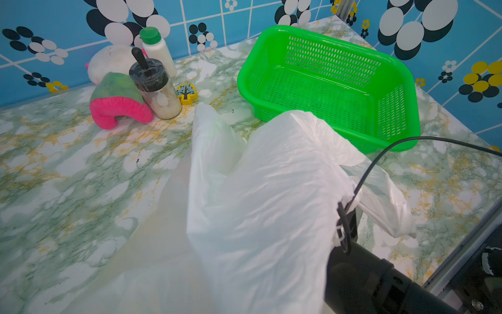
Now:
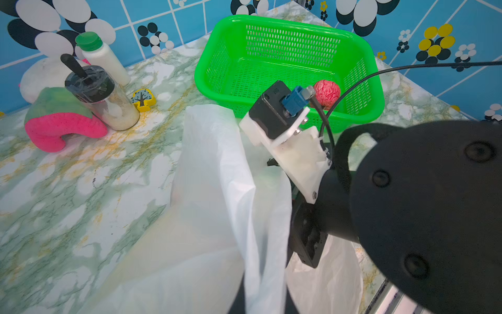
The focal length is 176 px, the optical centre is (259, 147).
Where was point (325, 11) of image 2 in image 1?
[366, 29]
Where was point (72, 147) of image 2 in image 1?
[122, 127]
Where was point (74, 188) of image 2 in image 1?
[121, 164]
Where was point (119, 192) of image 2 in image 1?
[157, 175]
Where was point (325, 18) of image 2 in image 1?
[365, 36]
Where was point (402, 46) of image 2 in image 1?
[445, 76]
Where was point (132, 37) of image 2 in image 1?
[184, 33]
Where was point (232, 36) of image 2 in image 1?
[276, 45]
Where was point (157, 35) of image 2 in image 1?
[204, 34]
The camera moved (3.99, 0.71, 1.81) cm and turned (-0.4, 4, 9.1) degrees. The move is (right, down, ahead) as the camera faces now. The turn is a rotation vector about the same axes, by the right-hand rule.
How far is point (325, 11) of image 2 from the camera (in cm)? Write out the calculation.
In image 1: (366, 29)
Lens distortion: small, but non-square pixels can throw off triangulation
Estimated depth ~ 68.5 cm
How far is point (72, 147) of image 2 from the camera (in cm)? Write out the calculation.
In image 1: (122, 127)
Lens distortion: small
With the camera's turn undone = (122, 127) rotated by (0.4, -4, -9.1) degrees = (99, 149)
Parallax in x = 99 - 72 = 27 px
Pixels from centre = 99 - 259 = -160 px
Depth = (focal length * move right - pixels from centre * move ahead) / parallax = (176 * 3.99 - (-160) * 1.81) / 27 = (702.24 - (-289.6)) / 27 = 991.84 / 27 = 36.7 cm
